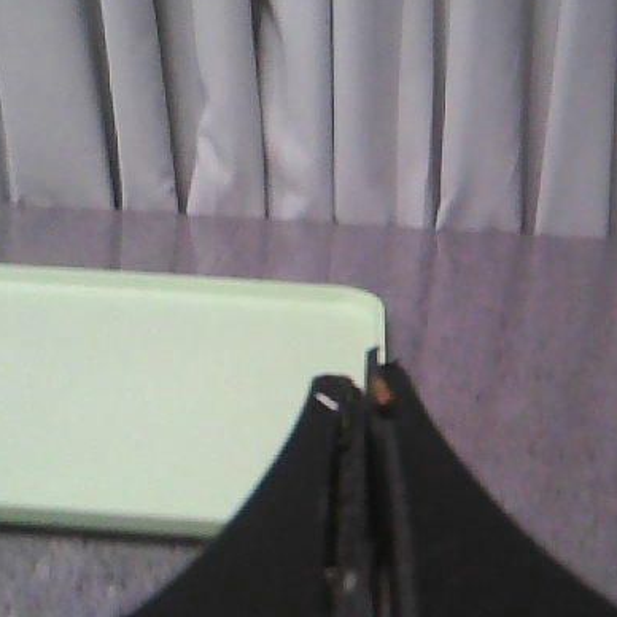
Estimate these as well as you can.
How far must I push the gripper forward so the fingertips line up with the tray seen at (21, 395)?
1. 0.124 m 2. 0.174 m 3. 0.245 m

3

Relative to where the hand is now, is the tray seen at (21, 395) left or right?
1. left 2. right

1

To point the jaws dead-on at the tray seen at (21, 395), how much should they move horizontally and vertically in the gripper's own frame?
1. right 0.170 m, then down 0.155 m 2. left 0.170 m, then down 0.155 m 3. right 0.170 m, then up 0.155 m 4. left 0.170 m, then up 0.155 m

2

